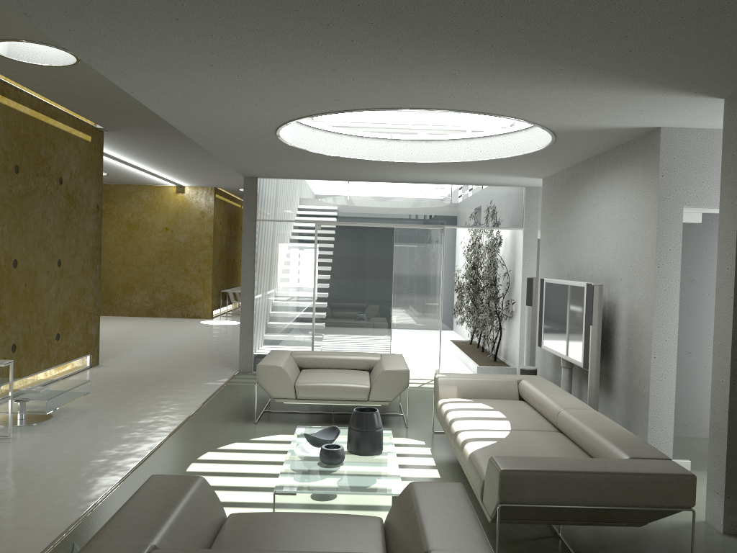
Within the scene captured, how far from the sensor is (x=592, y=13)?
9.00 feet

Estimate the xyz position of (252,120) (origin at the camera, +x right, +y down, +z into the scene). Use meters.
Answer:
(-0.93, -1.25, 5.13)

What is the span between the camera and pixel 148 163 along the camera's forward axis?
12.1 meters

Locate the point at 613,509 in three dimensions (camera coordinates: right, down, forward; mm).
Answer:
(1259, 1196, 3278)

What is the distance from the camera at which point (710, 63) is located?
11.0 ft

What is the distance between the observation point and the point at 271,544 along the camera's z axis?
103 inches

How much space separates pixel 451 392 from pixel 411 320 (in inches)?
126

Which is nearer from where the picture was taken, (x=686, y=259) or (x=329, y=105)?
(x=329, y=105)

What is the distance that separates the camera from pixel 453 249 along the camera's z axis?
49.2 ft

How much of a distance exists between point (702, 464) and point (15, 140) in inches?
284

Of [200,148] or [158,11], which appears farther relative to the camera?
[200,148]

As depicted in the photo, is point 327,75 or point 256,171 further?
point 256,171

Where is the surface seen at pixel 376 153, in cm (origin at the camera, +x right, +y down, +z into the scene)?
(8, -133, 692)

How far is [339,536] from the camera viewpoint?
2.72 metres

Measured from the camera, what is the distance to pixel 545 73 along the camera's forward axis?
362 centimetres

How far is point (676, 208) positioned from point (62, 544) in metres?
4.72

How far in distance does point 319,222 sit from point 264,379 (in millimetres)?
3192

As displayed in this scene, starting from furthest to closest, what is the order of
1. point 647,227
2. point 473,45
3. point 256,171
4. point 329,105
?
point 256,171 > point 647,227 > point 329,105 > point 473,45

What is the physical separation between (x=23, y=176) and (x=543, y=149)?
5438 mm

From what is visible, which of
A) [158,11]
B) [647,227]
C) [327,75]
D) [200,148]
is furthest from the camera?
[200,148]

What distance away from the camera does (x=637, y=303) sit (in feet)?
17.1

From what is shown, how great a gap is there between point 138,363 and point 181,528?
720 cm

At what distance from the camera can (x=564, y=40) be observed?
3086mm
